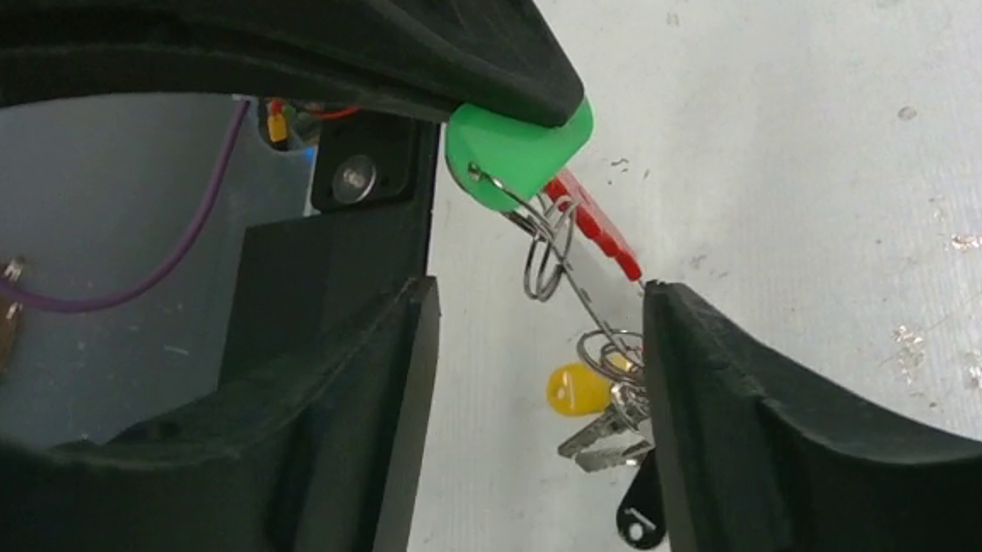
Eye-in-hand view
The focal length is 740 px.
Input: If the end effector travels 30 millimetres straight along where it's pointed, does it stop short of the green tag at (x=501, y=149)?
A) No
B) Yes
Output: A) No
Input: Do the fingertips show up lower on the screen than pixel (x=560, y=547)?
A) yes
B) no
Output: B) no
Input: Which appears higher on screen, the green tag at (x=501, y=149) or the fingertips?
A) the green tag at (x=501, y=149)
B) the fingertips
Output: A) the green tag at (x=501, y=149)
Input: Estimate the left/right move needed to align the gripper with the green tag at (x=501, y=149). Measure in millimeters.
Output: Left by 7 millimetres.
